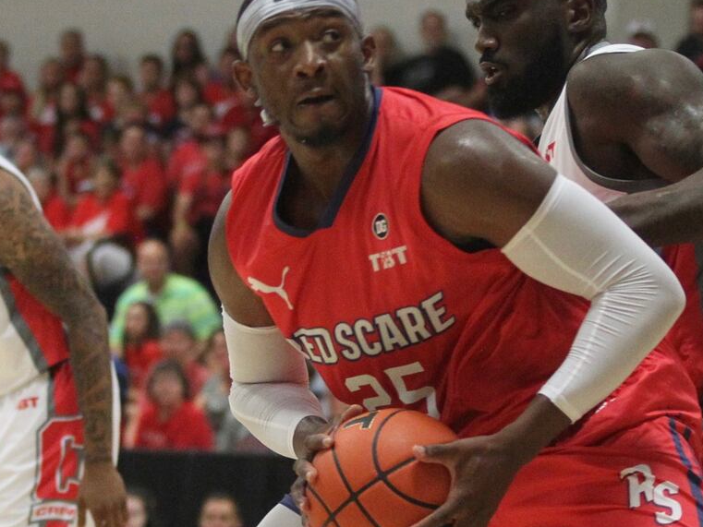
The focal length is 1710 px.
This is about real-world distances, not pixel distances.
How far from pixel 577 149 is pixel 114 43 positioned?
14.6m

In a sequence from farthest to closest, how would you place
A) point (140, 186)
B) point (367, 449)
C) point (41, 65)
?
1. point (41, 65)
2. point (140, 186)
3. point (367, 449)

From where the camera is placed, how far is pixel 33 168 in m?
15.5

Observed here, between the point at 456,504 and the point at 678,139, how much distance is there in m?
0.90

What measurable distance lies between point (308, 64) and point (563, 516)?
1003 mm

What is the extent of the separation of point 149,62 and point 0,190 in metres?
11.3

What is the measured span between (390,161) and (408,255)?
187mm

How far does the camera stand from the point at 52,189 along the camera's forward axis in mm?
15501

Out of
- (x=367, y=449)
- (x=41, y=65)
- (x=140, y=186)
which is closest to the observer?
(x=367, y=449)

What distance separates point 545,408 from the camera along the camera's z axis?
10.1ft

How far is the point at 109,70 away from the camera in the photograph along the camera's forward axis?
1733cm

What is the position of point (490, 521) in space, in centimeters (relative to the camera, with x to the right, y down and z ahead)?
(27, 50, 329)

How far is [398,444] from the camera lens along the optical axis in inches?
123

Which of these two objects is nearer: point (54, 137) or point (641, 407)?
point (641, 407)

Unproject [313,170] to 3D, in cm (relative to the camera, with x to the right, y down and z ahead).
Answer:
(-7, -19, 344)

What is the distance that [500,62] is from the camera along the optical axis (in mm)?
3854

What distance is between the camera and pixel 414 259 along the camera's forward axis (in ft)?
10.8

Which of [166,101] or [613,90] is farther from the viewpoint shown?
[166,101]

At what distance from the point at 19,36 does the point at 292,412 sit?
15.2 meters

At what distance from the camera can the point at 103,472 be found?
16.3 feet

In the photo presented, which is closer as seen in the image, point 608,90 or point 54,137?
point 608,90

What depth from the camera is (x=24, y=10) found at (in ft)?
59.8

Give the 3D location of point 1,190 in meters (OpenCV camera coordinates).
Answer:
(-1.05, -0.22, 5.27)
